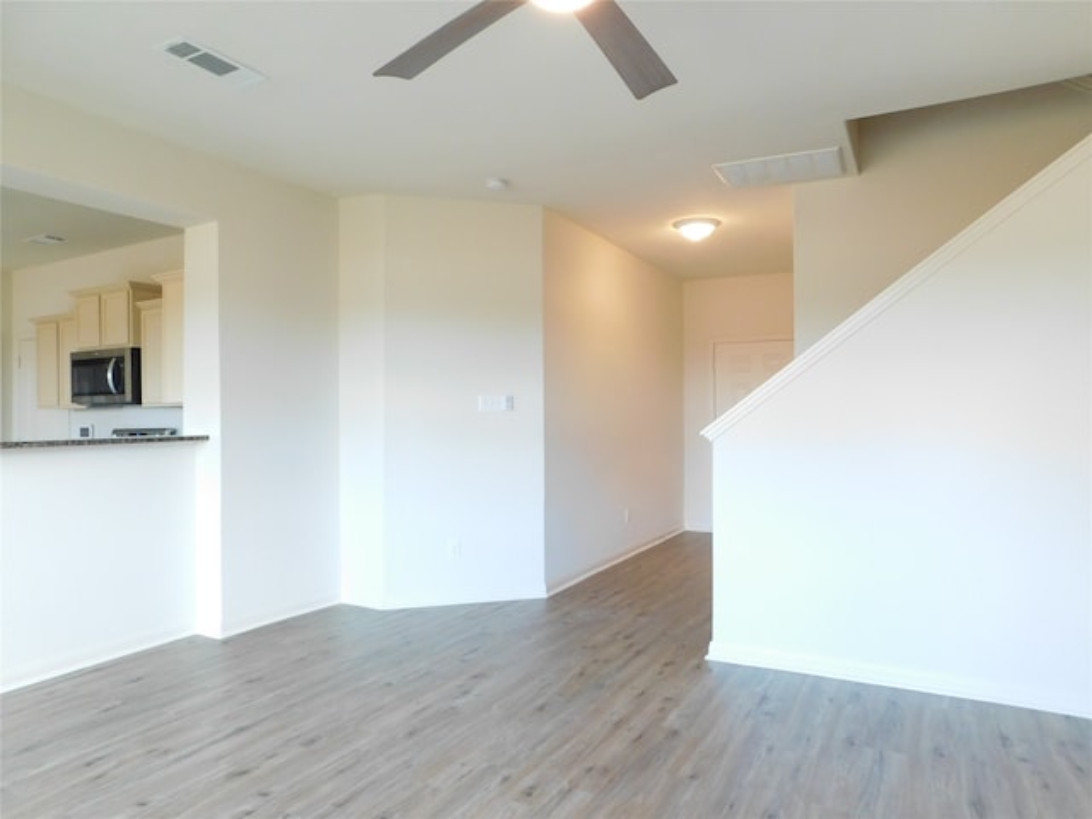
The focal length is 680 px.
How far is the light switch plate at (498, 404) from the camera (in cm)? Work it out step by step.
Edges: (477, 403), (514, 403)
Actual size ≈ 25.0 cm
Size in the image = 514 − 477 = 37 px
Distance = focal length × actual size ÷ size in the image = 680 × 25.0 ÷ 37 = 459.5 cm
